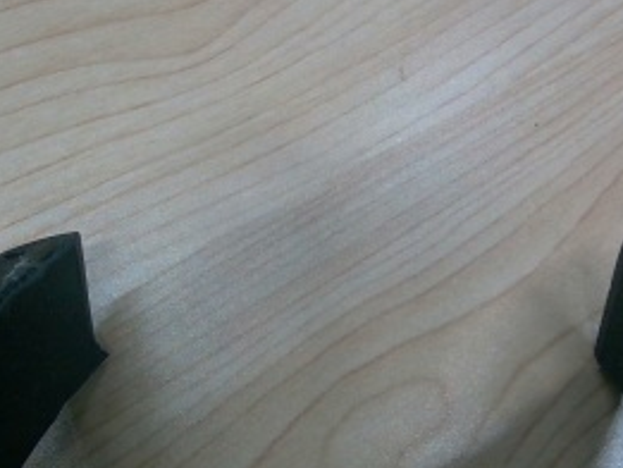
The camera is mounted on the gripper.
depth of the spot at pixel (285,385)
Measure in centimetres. 9.2cm.
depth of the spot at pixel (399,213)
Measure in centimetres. 10.8cm.
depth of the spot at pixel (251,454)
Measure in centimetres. 8.7cm.
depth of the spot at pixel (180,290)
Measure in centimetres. 9.9cm.
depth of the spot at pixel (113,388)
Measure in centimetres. 9.1cm.
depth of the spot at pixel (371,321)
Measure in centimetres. 9.8cm.
